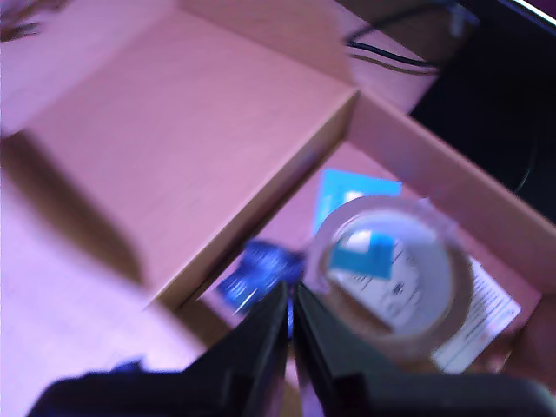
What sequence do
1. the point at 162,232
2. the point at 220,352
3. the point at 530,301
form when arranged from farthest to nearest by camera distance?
the point at 530,301 → the point at 162,232 → the point at 220,352

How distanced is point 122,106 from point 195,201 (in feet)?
0.357

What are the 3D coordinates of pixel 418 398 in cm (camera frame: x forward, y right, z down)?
(5.3, 1.8, 2.5)

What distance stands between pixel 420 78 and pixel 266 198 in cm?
20.0

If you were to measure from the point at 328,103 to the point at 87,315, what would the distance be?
9.14 inches

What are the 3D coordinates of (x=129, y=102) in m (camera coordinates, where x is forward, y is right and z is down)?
(0.301, -0.117, -0.081)

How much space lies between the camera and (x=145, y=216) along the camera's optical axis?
24.9 cm

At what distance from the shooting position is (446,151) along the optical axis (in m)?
0.280

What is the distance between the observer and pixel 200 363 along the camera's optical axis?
0.080 m

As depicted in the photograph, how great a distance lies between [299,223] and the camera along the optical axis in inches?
12.43

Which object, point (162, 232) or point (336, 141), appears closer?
point (162, 232)

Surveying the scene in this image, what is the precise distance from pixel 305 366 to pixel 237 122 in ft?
0.673

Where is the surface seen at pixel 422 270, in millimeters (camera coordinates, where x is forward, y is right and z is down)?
(273, 96, 43)

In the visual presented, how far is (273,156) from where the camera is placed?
0.881 ft

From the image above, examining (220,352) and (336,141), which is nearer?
(220,352)

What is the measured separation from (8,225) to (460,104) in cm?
38.7

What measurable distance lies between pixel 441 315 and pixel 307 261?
0.301 feet

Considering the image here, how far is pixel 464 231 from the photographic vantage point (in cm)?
32.2

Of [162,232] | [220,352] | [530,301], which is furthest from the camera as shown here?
[530,301]

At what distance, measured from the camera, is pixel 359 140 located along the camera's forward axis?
335 mm

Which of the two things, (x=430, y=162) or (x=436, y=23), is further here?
(x=436, y=23)

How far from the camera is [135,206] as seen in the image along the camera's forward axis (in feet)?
0.829

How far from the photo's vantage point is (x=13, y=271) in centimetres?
29.2
